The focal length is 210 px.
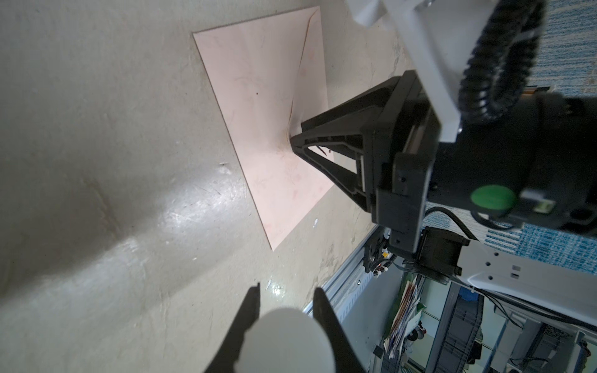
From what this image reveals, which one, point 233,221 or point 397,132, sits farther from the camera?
point 233,221

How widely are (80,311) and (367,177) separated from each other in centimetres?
15.6

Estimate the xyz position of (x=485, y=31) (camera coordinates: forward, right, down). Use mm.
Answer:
(75, 72, -50)

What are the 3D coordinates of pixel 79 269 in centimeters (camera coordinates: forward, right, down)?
(9.5, -9.4, 3.8)

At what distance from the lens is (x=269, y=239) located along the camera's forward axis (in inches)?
7.30

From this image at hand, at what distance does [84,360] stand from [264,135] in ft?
0.497

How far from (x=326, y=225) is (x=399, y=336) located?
735mm

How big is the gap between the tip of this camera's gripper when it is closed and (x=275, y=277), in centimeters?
12.0

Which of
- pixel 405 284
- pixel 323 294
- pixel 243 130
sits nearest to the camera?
pixel 323 294

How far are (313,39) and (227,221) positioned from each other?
0.153 m

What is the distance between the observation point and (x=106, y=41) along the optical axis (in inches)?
3.36

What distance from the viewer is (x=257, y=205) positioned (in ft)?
0.546

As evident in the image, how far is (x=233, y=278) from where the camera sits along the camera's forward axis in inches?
6.50

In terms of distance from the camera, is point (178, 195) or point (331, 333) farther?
point (178, 195)

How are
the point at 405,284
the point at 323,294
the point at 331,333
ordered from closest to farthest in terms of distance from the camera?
the point at 331,333
the point at 323,294
the point at 405,284

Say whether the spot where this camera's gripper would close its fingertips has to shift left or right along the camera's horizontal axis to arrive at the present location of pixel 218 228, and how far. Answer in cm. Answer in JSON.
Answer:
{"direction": "left", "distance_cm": 4.7}

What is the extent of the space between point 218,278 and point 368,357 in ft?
2.303

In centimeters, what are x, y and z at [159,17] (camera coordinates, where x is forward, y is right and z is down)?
(9.7, -5.9, -7.0)

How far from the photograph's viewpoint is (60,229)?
0.088m

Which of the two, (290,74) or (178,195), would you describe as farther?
(290,74)

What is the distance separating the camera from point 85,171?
0.090m

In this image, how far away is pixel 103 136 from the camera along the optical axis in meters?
0.091

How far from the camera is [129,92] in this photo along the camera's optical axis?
94mm

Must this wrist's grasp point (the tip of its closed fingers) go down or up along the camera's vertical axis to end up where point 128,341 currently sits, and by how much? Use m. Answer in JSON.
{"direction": "down", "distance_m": 0.034}

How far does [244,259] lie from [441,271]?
0.348 m

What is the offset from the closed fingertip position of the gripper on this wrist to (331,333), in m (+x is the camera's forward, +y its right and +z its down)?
(-0.029, 0.015, -0.007)

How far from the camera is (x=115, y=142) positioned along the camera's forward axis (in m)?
0.095
